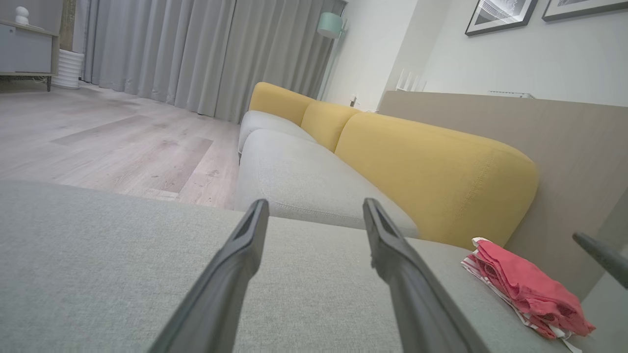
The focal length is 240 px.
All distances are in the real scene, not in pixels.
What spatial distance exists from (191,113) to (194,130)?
0.979 meters

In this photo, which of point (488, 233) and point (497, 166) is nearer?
point (497, 166)

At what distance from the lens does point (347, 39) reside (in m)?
2.910

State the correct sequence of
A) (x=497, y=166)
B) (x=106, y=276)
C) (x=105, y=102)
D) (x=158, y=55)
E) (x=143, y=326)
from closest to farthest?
(x=143, y=326), (x=106, y=276), (x=497, y=166), (x=105, y=102), (x=158, y=55)

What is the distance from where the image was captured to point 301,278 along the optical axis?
0.964ft

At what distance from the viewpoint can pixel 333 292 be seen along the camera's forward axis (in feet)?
0.941

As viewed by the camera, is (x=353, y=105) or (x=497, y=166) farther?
(x=353, y=105)

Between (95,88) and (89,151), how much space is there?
6.971 feet

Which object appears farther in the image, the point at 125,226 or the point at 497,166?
the point at 497,166

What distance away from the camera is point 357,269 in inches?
13.73

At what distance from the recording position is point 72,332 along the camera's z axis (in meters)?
0.164

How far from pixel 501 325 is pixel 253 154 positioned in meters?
0.924

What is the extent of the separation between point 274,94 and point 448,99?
6.257ft

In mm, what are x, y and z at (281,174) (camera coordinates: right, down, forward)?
(-103, -41, 755)

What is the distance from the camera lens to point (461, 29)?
162.5cm

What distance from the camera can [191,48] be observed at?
3.018 m

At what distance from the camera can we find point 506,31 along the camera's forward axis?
1.314 metres

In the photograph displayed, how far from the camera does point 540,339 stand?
34.0cm

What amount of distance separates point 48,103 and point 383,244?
8.798 feet

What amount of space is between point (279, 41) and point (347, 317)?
146.05 inches

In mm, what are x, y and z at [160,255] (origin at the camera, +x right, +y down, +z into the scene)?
(-168, 74, 260)

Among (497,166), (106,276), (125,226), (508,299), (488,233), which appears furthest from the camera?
(488,233)

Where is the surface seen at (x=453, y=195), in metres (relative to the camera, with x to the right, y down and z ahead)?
(0.446, 0.025, 0.763)
